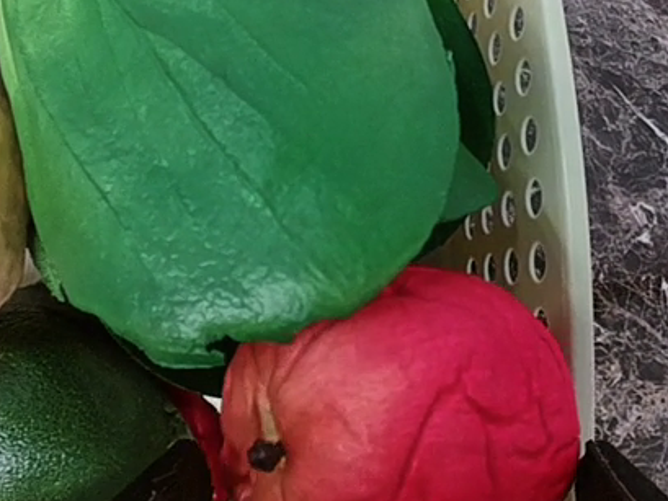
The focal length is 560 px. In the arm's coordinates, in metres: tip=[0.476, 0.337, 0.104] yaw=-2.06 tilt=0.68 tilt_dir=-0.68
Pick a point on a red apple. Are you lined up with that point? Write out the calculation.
Red apple: pixel (400, 446)
Where the gripper would land if lowered straight down: (393, 474)
Offset right in the picture: about -0.003 m
Offset up in the picture: about 0.012 m
Picture right, in the arm's axes = (cos(yaw), sin(yaw)) = (cos(-2.06), sin(-2.06)) = (-0.470, -0.883)
Picture up, in the arm's axes = (-sin(yaw), cos(yaw)) = (0.883, -0.470)
Move = offset right * picture right + offset up * picture up = -0.003 * (-0.470, -0.883) + 0.012 * (0.883, -0.470) = (0.012, -0.003) m
Target = tip + move = (0.476, 0.337) + (0.012, -0.003) = (0.488, 0.334) m
Distance to move = sqrt(0.012^2 + (-0.003)^2) = 0.012 m
Lined up (within 0.02 m)? 0.012 < 0.02, so yes
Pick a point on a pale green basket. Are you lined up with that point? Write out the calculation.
Pale green basket: pixel (528, 242)
Where the gripper would land if lowered straight down: (393, 474)
Offset right in the picture: about 0.035 m
Offset up in the picture: about 0.047 m
Picture right, in the arm's axes = (cos(yaw), sin(yaw)) = (cos(-2.06), sin(-2.06)) = (-0.470, -0.883)
Picture up, in the arm's axes = (-sin(yaw), cos(yaw)) = (0.883, -0.470)
Move = offset right * picture right + offset up * picture up = 0.035 * (-0.470, -0.883) + 0.047 * (0.883, -0.470) = (0.025, -0.053) m
Target = tip + move = (0.476, 0.337) + (0.025, -0.053) = (0.501, 0.284) m
Distance to move = sqrt(0.025^2 + (-0.053)^2) = 0.059 m
Lined up (within 0.02 m)? 0.059 >= 0.02, so no
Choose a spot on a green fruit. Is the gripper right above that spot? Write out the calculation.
Green fruit: pixel (26, 418)
Where the gripper would land if lowered straight down: (393, 474)
Offset right in the picture: about -0.084 m
Offset up in the picture: about 0.002 m
Picture right, in the arm's axes = (cos(yaw), sin(yaw)) = (cos(-2.06), sin(-2.06)) = (-0.470, -0.883)
Picture up, in the arm's axes = (-sin(yaw), cos(yaw)) = (0.883, -0.470)
Move = offset right * picture right + offset up * picture up = -0.084 * (-0.470, -0.883) + 0.002 * (0.883, -0.470) = (0.041, 0.073) m
Target = tip + move = (0.476, 0.337) + (0.041, 0.073) = (0.517, 0.410) m
Distance to move = sqrt(0.041^2 + 0.073^2) = 0.084 m
Lined up (within 0.02 m)? 0.084 >= 0.02, so no
